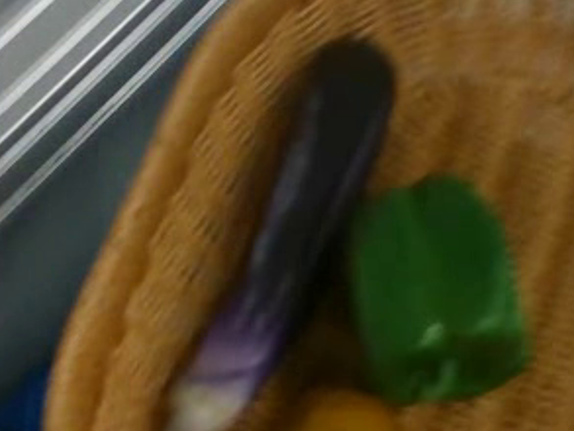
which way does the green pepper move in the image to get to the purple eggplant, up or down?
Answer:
up
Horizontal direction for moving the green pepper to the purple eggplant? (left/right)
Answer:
left
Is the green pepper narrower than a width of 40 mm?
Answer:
no
